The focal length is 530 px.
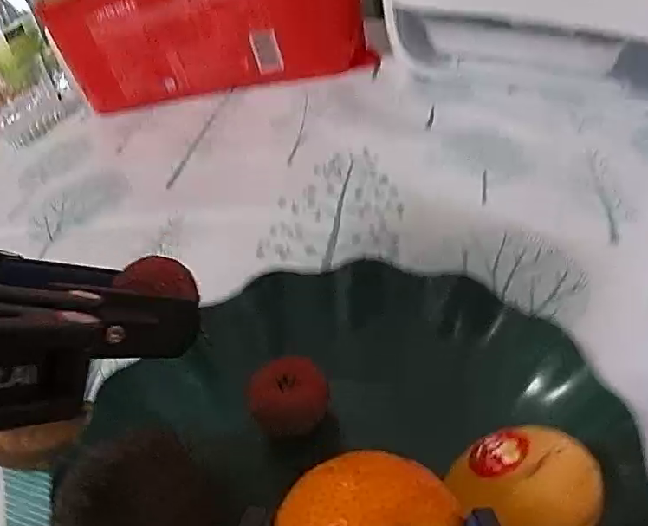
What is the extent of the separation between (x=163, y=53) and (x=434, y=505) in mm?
461

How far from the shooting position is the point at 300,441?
0.207m

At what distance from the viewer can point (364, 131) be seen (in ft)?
1.258

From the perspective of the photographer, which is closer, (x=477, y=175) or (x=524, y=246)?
(x=524, y=246)

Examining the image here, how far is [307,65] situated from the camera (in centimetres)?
45.4

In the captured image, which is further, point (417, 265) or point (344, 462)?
point (417, 265)

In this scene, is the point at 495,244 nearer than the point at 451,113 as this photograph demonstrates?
Yes

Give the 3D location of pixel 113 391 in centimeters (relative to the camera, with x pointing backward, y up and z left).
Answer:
(-22.3, -5.4, 9.7)

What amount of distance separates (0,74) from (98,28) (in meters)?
0.334

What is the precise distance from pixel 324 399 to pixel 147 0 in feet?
1.258

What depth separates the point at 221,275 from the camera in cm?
30.0

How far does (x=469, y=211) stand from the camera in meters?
0.301

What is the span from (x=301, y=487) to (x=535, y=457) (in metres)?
0.074

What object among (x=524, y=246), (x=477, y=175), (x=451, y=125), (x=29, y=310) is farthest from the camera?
(x=451, y=125)

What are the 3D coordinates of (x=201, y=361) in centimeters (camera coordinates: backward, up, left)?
(-23.4, -4.3, 5.6)

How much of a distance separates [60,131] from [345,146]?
0.347 m

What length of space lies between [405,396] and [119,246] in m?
0.228

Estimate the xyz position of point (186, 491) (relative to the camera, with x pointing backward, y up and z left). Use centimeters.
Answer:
(-16.7, -7.7, 4.9)

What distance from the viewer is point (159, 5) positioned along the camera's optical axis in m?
0.408

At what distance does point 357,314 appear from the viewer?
0.238 metres

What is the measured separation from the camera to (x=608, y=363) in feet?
0.707

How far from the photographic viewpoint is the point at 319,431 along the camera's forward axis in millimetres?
208

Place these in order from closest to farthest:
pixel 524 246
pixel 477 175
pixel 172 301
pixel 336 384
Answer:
1. pixel 172 301
2. pixel 336 384
3. pixel 524 246
4. pixel 477 175
